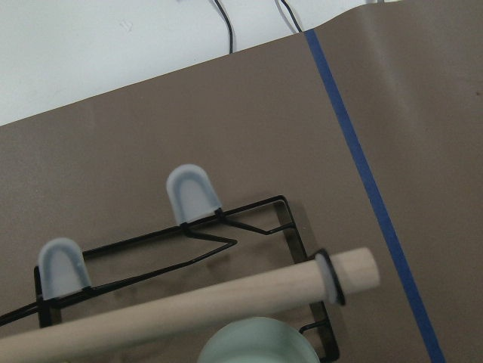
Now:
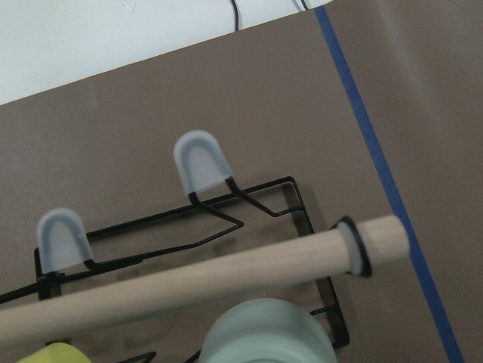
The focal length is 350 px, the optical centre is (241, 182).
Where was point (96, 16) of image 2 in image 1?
[94, 35]
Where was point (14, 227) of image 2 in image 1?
[14, 245]
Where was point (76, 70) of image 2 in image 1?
[75, 89]
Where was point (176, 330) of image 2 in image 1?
[172, 345]
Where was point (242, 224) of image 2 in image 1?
[235, 242]
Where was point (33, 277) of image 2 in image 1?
[33, 295]
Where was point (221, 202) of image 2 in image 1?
[214, 220]
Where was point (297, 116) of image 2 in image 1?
[288, 136]
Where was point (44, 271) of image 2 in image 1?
[45, 297]
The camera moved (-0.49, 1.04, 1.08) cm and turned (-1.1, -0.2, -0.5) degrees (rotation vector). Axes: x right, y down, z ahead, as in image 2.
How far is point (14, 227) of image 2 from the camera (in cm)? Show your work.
Match in image 1: (14, 245)
Lens distortion: small
Corrected for the turn = (14, 245) rotated by (1.1, 0.2, 0.5) degrees = (16, 236)
Parallax in y = 236 - 227 = 9 px, too small to triangulate
Depth by eye: about 32.2 cm
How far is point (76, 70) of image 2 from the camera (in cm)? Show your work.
Match in image 1: (75, 89)
Lens distortion: small
Corrected for the turn = (75, 89) rotated by (1.1, 0.2, 0.5) degrees = (76, 80)
Parallax in y = 80 - 70 = 10 px
Pixels from centre = 80 - 182 = -102 px
Depth = (focal length * move down - pixels from centre * move ahead) / parallax = (350 * 1.04 - (-102) * 1.08) / 10 = (364 - (-110.16)) / 10 = 474.16 / 10 = 47.4 cm
